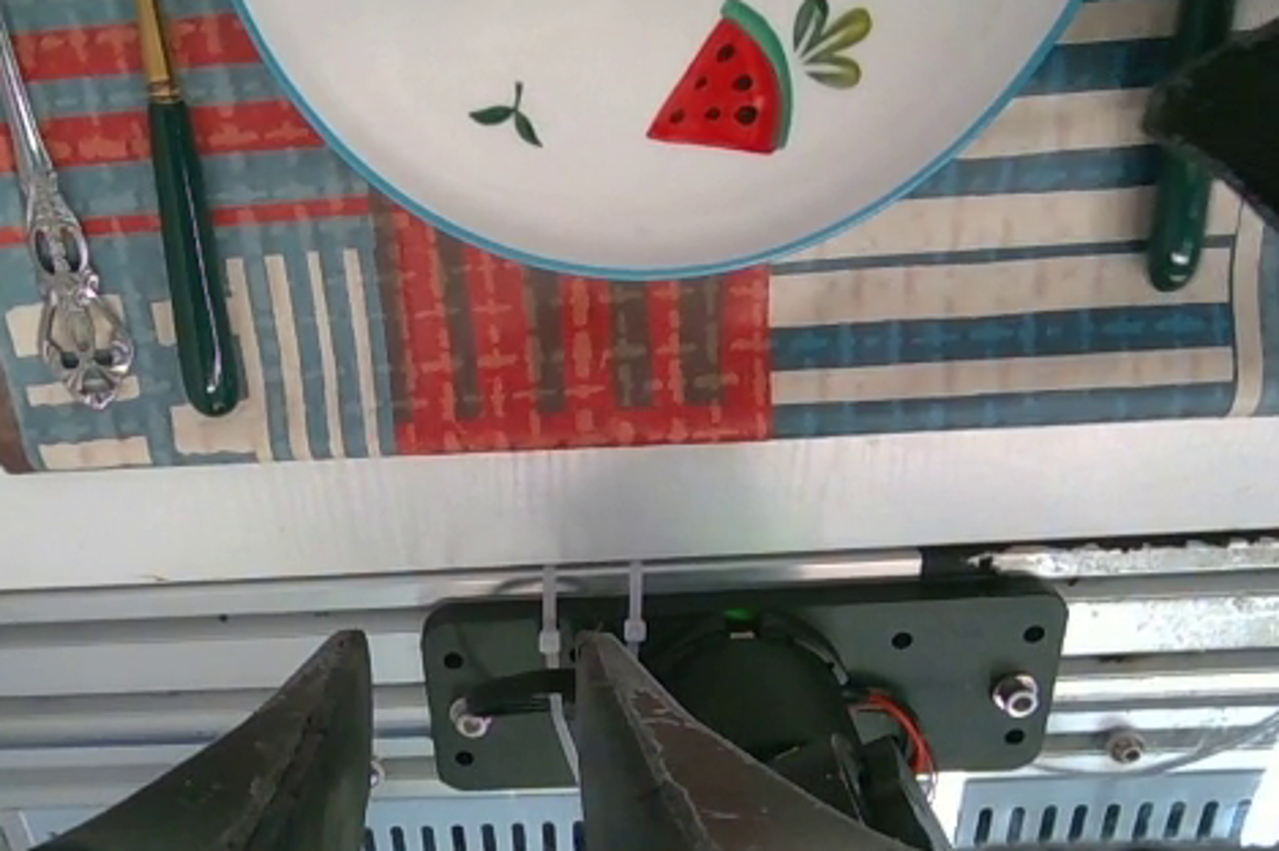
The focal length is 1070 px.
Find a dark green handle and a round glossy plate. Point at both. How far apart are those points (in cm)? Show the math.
Dark green handle: pixel (189, 241), depth ≈ 28.0 cm
Round glossy plate: pixel (601, 69), depth ≈ 25.8 cm
Difference across the image ≈ 11.2 cm
Depth difference = 28.0 − 25.8 = 2.2 cm
Distance = √(difference across the image² + depth difference²) = √(11.2² + 2.2²) = 11.4 cm
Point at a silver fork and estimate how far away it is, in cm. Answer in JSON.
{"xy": [80, 336], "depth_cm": 29.8}
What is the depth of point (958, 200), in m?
0.276
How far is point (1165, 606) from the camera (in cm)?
33.0
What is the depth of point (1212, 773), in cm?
35.9
